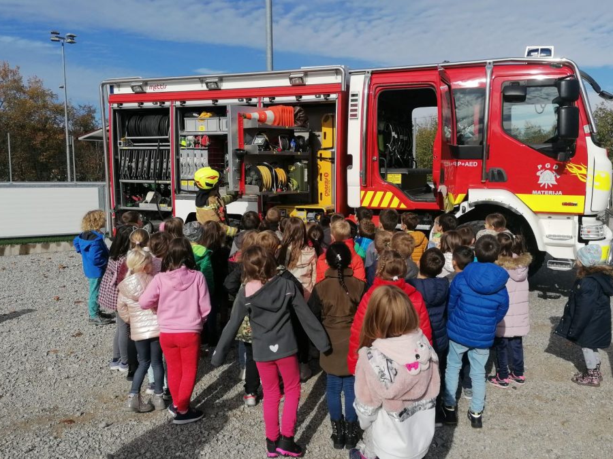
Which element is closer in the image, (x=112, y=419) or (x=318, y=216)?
(x=112, y=419)

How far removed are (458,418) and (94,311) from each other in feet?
15.4

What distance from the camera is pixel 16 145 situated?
33.2 m

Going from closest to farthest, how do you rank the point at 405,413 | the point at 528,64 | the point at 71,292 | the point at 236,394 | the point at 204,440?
1. the point at 405,413
2. the point at 204,440
3. the point at 236,394
4. the point at 528,64
5. the point at 71,292

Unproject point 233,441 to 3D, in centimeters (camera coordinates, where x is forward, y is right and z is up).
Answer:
(396, -54, -156)

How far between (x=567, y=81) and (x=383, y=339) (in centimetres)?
511

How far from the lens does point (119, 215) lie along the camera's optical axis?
954 centimetres

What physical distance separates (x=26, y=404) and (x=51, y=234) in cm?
903

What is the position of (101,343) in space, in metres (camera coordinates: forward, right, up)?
(6.11, -2.30, -1.29)

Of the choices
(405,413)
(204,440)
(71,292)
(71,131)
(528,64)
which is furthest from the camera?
(71,131)

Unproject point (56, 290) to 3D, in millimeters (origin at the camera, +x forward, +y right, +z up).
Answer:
(8726, -3986, -969)

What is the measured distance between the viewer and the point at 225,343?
377 cm

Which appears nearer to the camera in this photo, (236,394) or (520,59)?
(236,394)

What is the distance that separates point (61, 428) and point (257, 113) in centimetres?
487

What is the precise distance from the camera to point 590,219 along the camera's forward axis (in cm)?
682

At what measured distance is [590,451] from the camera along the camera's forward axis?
373 centimetres

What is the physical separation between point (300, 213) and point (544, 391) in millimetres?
4366

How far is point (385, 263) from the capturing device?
140 inches

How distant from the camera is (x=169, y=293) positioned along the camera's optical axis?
3990 mm

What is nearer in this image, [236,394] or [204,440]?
[204,440]

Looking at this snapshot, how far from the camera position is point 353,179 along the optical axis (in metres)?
7.70

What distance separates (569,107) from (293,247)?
4.01m

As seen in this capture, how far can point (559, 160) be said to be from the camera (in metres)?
6.80
